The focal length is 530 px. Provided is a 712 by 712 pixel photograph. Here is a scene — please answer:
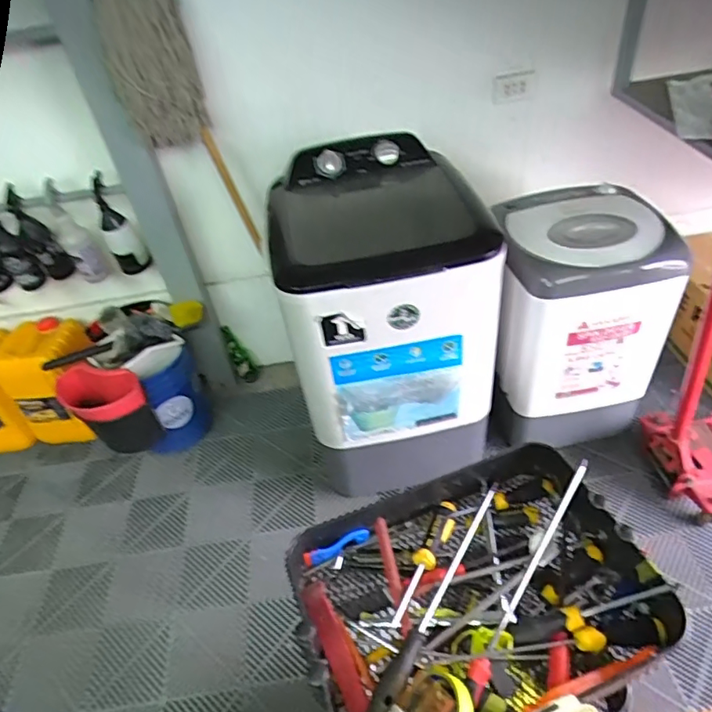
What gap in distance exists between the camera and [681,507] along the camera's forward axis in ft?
4.842

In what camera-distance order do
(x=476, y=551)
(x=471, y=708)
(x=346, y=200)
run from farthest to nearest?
(x=346, y=200) > (x=476, y=551) > (x=471, y=708)

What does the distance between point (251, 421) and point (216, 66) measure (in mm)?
1123

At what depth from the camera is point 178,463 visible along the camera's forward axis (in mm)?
1799

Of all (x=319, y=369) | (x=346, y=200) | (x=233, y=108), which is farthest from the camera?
(x=233, y=108)

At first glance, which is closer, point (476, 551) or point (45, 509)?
point (476, 551)

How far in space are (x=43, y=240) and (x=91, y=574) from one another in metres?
0.975

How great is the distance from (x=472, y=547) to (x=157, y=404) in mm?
1224

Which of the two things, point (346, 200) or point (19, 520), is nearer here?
point (346, 200)

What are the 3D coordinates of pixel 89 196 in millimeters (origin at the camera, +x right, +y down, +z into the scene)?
(-731, -439, 1455)

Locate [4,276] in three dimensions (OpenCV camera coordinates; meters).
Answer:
(-1.067, -0.243, 1.616)

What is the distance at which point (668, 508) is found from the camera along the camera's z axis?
1485 millimetres

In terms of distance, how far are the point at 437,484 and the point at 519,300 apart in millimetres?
650

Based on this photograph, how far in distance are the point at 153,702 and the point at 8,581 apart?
0.580 meters

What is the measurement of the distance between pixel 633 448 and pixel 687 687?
63.1cm

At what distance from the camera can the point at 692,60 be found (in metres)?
1.997

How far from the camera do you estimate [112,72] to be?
1238 millimetres

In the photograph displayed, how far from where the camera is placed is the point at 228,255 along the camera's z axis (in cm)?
174.4

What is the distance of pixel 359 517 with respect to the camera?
30.17 inches

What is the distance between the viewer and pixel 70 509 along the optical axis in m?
1.712

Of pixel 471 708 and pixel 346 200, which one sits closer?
pixel 471 708

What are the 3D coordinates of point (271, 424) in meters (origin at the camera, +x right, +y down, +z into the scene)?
(-0.298, 0.243, 1.880)

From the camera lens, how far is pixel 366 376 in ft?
4.042
